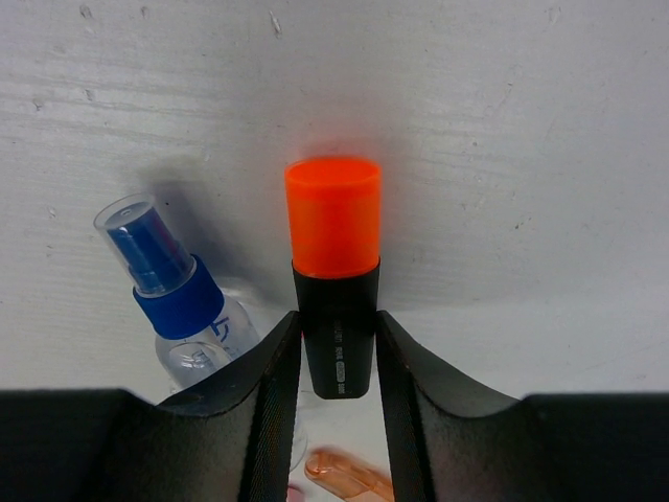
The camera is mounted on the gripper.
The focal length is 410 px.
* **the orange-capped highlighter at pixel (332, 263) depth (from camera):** 4.7 in
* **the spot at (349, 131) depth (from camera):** 4.4 in
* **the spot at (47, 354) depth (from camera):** 6.6 in
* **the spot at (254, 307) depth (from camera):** 6.1 in
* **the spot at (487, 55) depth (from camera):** 4.0 in
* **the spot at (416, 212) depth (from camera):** 5.1 in
